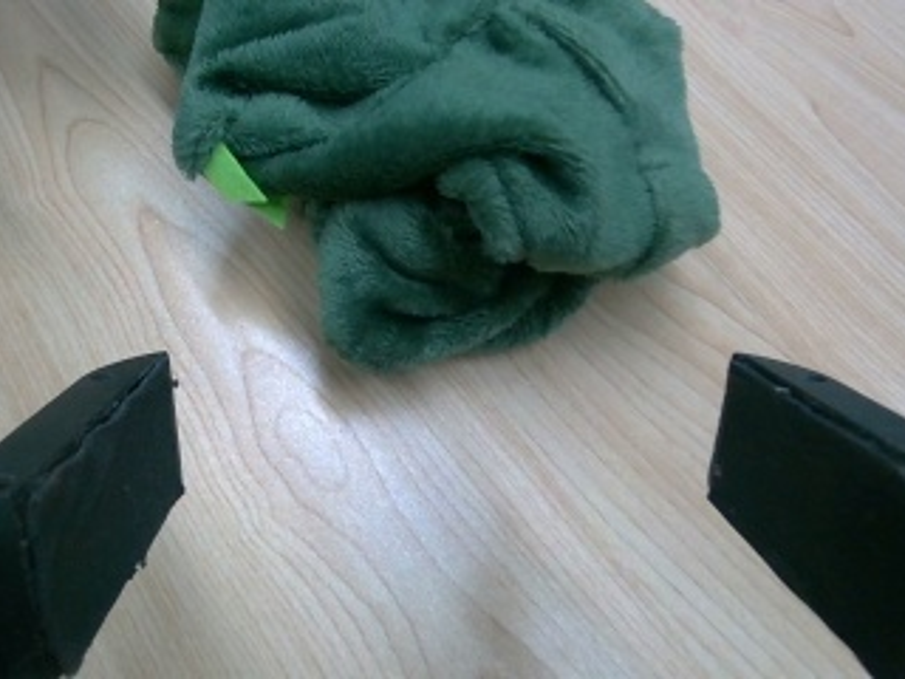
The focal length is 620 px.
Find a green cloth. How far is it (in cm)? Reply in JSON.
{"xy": [470, 128], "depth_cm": 13.0}
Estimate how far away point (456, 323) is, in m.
0.149
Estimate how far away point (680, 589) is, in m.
0.150
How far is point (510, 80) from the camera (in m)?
0.145
